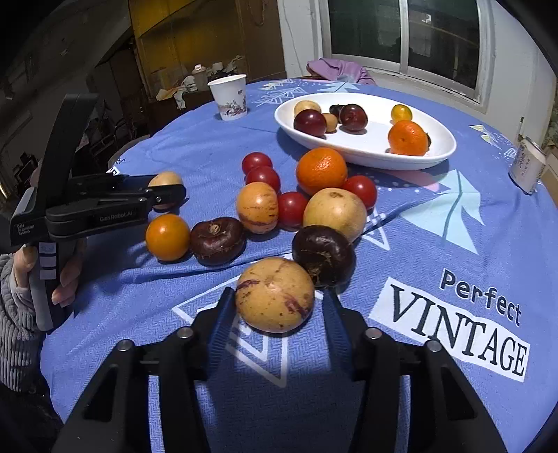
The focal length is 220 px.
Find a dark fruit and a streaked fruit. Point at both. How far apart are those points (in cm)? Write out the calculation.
Dark fruit: at (324, 255), depth ≈ 11.4 cm
Streaked fruit: at (275, 294), depth ≈ 10.2 cm
Offset in the image plane ≈ 3.2 cm
Depth offset = 11.4 - 10.2 = 1.2 cm
Total distance = sqrt(offset in the image plane^2 + depth offset^2) = sqrt(3.2^2 + 1.2^2) = 3.4 cm
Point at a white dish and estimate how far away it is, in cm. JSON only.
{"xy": [369, 158], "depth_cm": 17.4}
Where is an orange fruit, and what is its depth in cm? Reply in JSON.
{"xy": [167, 237], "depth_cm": 14.0}
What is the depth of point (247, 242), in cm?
16.6
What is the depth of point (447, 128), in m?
0.296
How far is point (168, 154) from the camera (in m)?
0.290
